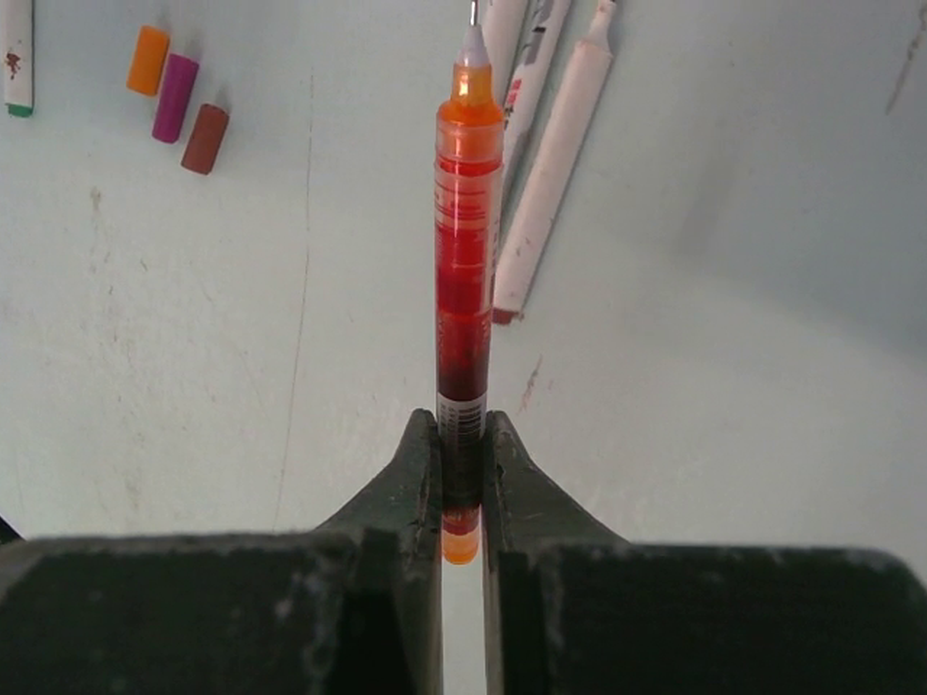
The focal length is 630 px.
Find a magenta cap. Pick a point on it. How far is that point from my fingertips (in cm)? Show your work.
Where the fingertips would meet: pixel (464, 423), depth ≈ 14.9 cm
Magenta cap: pixel (183, 68), depth ≈ 28.5 cm
Forward = object depth - fingertip depth = 28.5 - 14.9 = 13.6 cm
Right of the fingertips ≈ -13.0 cm
Down from the fingertips ≈ -14.7 cm
Total distance = √(forward² + right² + down²) = √(13.6² + (-13.0)² + (-14.7)²) = 23.9 cm
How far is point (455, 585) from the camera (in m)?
0.250
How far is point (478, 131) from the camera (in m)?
0.081
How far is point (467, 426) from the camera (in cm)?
11.7
